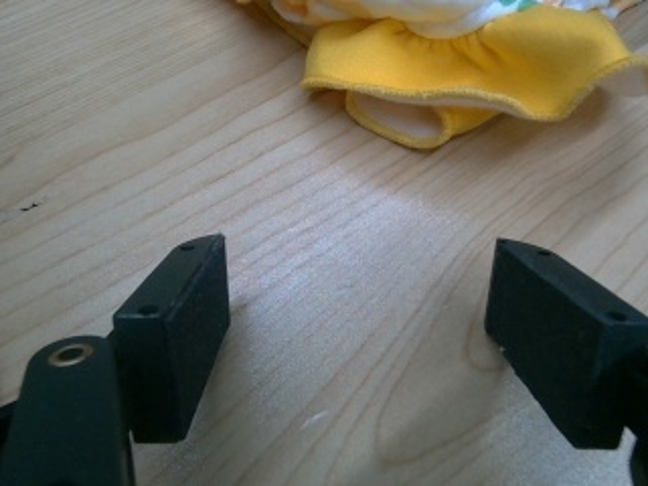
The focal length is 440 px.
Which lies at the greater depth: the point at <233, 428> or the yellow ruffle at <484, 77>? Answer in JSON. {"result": "yellow ruffle at <484, 77>"}
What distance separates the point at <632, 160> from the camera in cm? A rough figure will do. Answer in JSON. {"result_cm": 13}
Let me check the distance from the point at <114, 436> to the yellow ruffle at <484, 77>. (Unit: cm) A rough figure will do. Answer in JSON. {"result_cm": 12}
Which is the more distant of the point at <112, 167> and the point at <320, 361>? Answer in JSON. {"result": "point at <112, 167>"}
